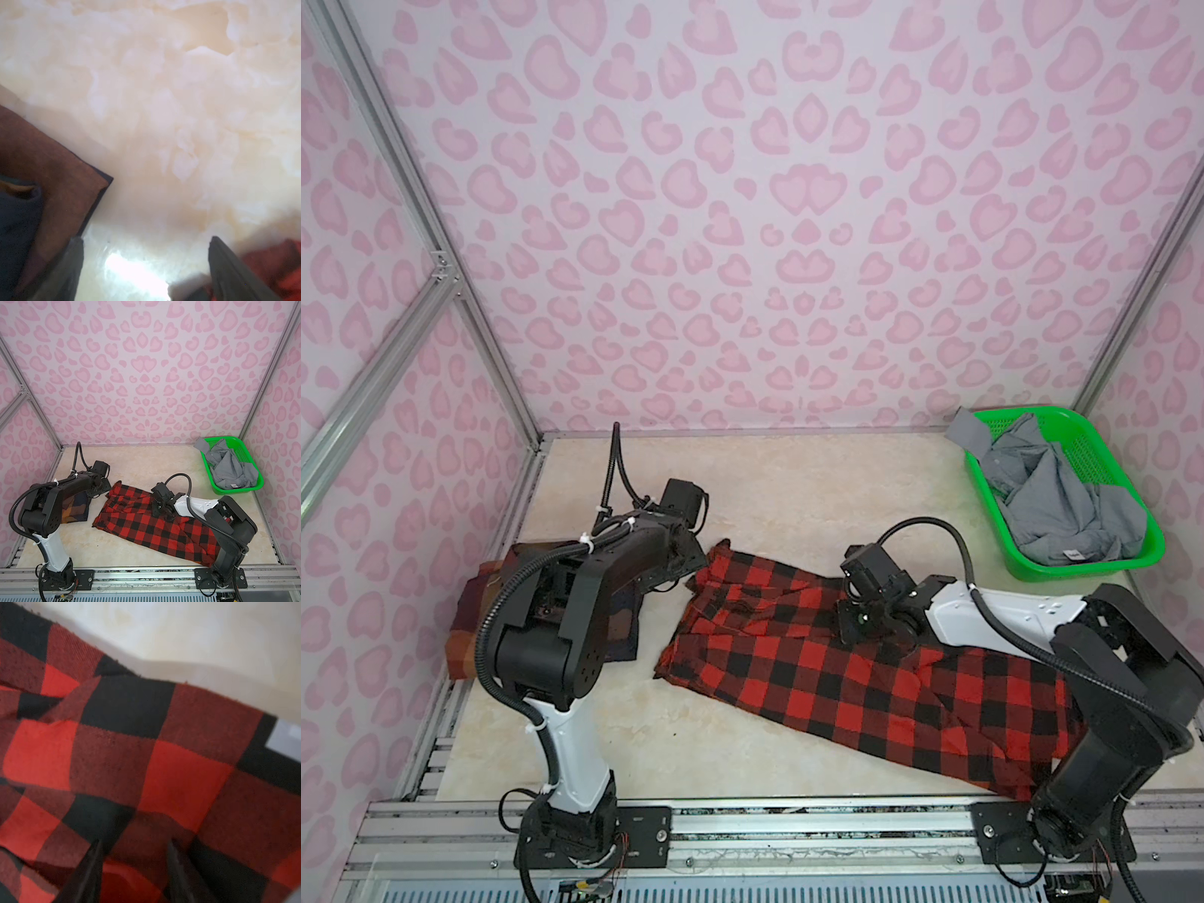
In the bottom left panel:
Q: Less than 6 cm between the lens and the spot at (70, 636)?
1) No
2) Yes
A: 1
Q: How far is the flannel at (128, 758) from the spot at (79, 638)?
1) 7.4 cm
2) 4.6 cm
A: 1
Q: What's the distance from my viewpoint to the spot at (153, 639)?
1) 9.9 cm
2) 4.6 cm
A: 1
